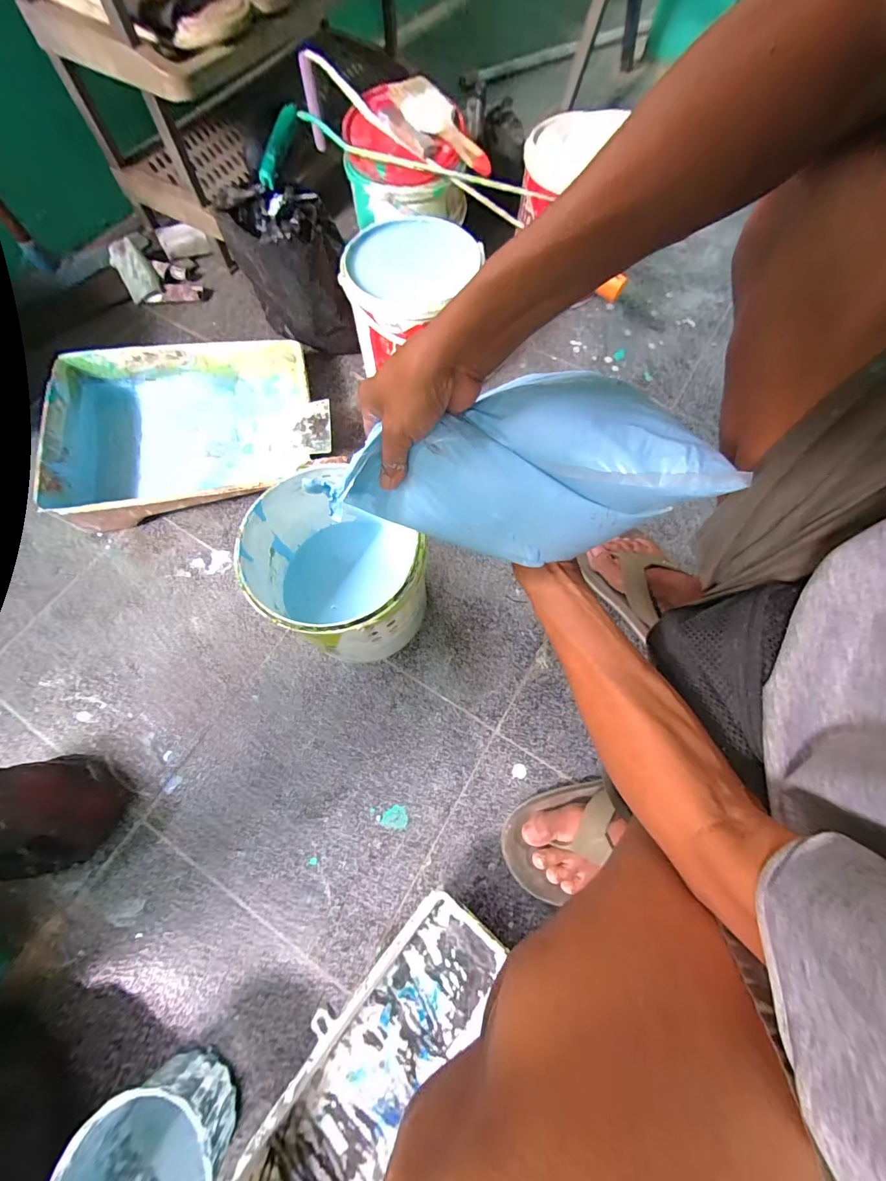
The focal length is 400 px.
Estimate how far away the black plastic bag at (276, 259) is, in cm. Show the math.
Edges: (254, 183), (340, 355)
Actual span ≈ 30.3 cm
Apparent span = sqrt((340 - 254)^2 + (355 - 183)^2) = 192 px
Depth = focal length * actual span / apparent span = 400 * 30.3 / 192 = 63.1 cm
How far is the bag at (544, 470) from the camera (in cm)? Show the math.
Edges: (342, 502), (746, 476)
Actual span ≈ 30.3 cm
Apparent span = sqrt((746 - 342)^2 + (502 - 476)^2) = 405 px
Depth = focal length * actual span / apparent span = 400 * 30.3 / 405 = 29.9 cm
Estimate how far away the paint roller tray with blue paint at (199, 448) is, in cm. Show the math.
Edges: (37, 443), (331, 428)
Actual span ≈ 44.4 cm
Apparent span = sqrt((331 - 37)^2 + (443 - 428)^2) = 294 px
Depth = focal length * actual span / apparent span = 400 * 44.4 / 294 = 60.4 cm
